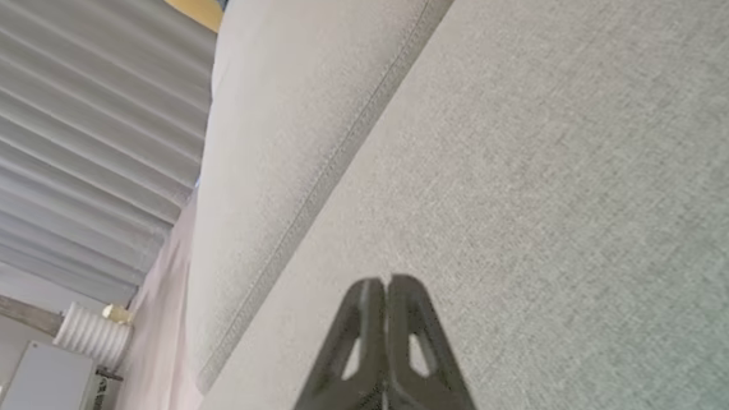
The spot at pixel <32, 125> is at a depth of three hundred sixty-six centimetres.
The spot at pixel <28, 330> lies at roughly three hundred fifty-one centimetres from the camera.
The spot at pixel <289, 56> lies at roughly eighty-three centimetres from the camera.
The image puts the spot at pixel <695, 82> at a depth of eighteen centimetres.
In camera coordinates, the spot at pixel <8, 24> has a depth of three hundred forty-three centimetres.
